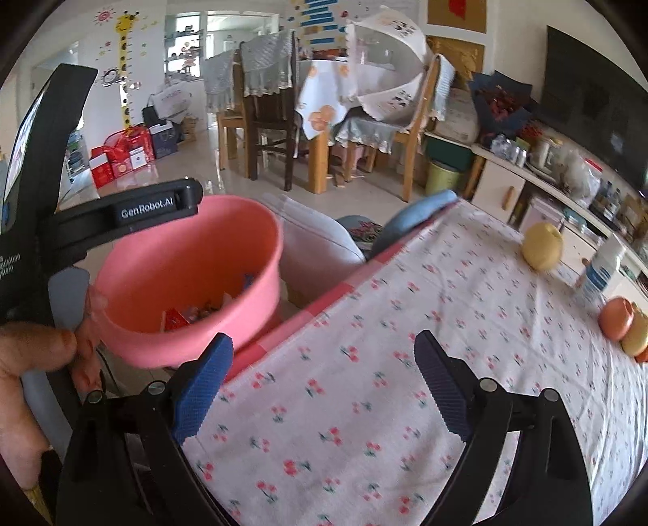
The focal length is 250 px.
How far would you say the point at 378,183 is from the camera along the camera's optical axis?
1.582 m

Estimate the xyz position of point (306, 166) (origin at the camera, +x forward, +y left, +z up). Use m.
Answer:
(1.685, 0.138, 0.724)

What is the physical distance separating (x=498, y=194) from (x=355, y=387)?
136.4 cm

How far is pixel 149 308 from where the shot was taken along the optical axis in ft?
0.874

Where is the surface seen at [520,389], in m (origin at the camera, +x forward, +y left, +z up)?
(0.168, -0.192, -0.120)

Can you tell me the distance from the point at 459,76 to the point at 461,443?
1763 millimetres

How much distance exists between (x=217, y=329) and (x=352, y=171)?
161.4 centimetres

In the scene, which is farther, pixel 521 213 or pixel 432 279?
pixel 521 213

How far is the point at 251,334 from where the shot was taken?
0.699 feet

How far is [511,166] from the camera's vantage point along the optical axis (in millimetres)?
936

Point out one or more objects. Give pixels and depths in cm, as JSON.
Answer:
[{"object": "tablecloth", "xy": [466, 291], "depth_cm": 26.5}]

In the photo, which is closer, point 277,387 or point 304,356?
point 277,387

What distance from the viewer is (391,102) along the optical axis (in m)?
1.019

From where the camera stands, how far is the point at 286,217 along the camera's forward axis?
35.1 cm

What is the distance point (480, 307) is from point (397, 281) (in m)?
0.106

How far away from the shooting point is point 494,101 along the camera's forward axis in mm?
864

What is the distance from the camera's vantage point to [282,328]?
22.1 centimetres

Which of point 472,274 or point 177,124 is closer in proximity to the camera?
point 472,274
